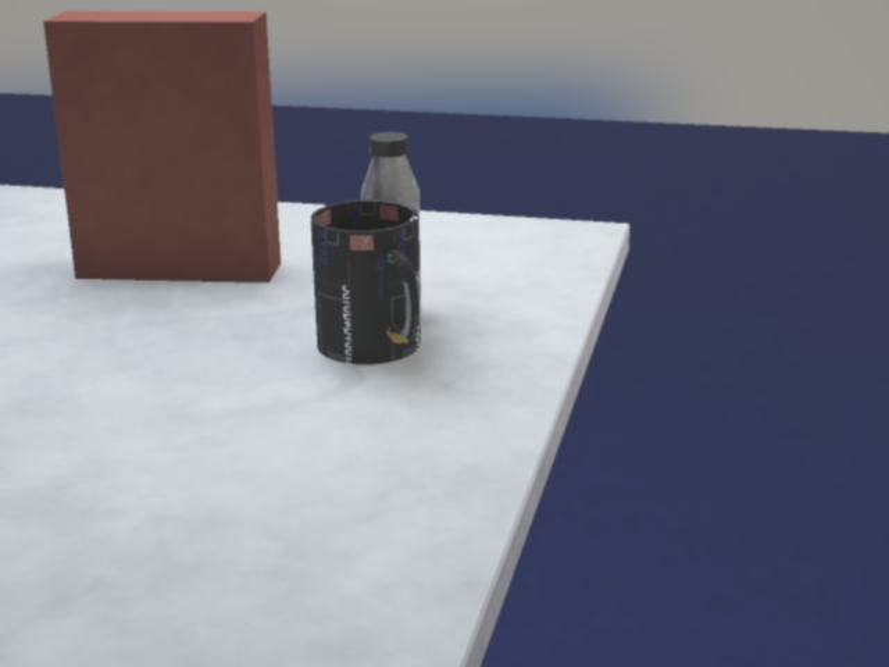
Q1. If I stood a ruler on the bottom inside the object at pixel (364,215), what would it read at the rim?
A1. 104 millimeters

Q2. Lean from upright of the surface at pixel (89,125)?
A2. 0 deg

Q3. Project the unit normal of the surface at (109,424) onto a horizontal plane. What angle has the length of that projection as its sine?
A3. 0 deg

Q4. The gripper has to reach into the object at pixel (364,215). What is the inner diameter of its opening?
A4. 75 millimeters

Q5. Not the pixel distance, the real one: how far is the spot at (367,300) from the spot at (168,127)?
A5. 273 millimeters

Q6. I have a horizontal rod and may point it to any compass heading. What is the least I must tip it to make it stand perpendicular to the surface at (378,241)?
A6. 0 deg

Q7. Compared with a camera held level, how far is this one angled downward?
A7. 22 deg

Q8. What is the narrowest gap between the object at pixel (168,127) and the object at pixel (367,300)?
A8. 129 millimeters

